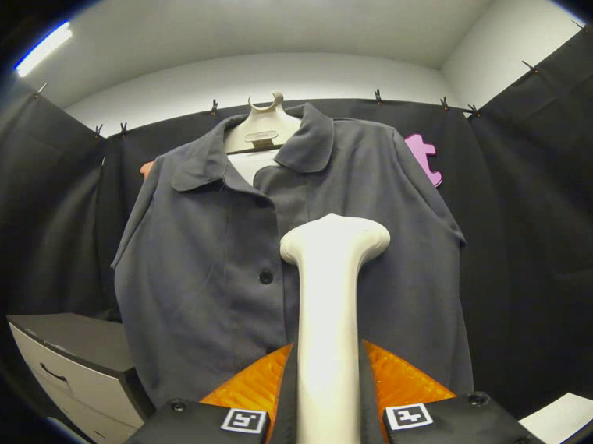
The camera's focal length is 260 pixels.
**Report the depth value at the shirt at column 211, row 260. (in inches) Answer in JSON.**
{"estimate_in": 11.3}

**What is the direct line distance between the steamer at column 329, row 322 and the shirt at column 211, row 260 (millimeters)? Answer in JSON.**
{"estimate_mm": 207}

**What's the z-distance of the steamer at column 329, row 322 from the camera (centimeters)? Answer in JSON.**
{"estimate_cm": 11.7}

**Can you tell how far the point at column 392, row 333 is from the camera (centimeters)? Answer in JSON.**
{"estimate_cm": 23.3}

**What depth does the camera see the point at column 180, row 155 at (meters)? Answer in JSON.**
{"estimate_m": 0.370}

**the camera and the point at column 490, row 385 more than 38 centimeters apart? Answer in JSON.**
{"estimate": true}

